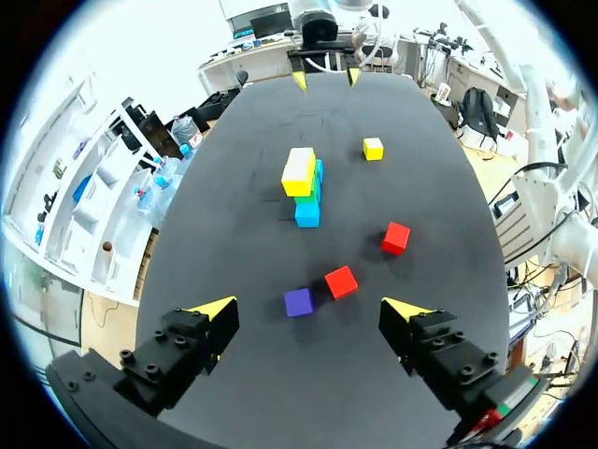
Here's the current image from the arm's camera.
**Question:** After trading the spots of the red cube at x=395, y=240 and the yellow cube at x=300, y=168, which way would the yellow cube at x=300, y=168 have moved in the picture, right or left?
**Answer:** right

**Question:** Ranked by vertical place in the image, with rank 1 nearest the top edge, which of the red cube at x=395, y=240 or the yellow cube at x=300, y=168 has the higher-numbered rank?
**Answer:** the red cube

**Question:** In the picture, if the yellow cube at x=300, y=168 slid a little to the right, would the sideways gap between the yellow cube at x=300, y=168 and the red cube at x=395, y=240 widen?
**Answer:** no

**Question:** A scan reads the image's pixels row by row starting from the top. Which does it reach first, the yellow cube at x=300, y=168 or the red cube at x=395, y=240?
**Answer:** the yellow cube

